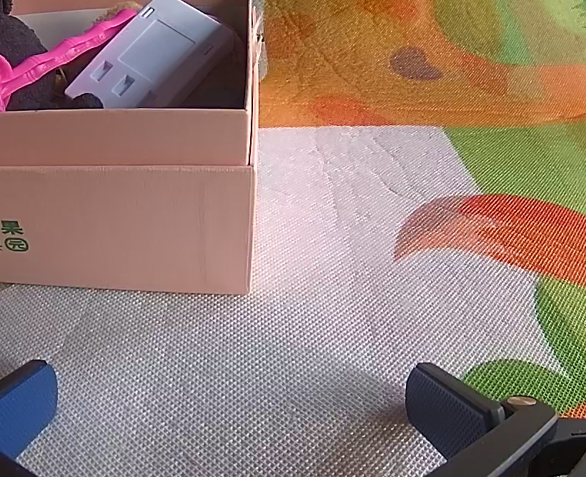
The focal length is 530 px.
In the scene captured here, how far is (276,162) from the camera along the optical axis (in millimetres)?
258

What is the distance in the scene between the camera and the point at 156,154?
0.146m

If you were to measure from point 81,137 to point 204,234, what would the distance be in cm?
4.8

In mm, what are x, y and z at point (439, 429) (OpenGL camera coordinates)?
(37, -46, -123)

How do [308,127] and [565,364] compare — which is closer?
[565,364]

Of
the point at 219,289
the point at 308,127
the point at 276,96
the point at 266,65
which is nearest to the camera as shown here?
the point at 219,289

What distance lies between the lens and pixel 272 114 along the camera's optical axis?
0.999ft

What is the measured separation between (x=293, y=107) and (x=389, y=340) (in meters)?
0.180

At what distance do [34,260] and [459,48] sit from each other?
0.319 metres

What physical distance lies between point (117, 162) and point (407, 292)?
0.366ft

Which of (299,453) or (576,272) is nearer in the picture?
(299,453)

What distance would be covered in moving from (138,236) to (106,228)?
0.034 feet

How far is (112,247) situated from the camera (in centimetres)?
16.5

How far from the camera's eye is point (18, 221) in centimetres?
15.6

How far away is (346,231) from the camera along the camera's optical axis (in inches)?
8.62

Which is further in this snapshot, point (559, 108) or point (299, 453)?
point (559, 108)

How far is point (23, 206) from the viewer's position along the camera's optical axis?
15.2 centimetres

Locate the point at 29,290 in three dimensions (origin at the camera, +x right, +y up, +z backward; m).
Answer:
(-0.093, -0.019, -0.173)

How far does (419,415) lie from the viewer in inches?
5.44

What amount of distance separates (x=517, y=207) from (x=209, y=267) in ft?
0.519

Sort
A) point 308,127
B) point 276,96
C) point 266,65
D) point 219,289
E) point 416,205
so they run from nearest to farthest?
point 219,289 < point 416,205 < point 308,127 < point 276,96 < point 266,65

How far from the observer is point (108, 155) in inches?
5.69

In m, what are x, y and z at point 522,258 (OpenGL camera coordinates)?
(0.098, -0.008, -0.214)
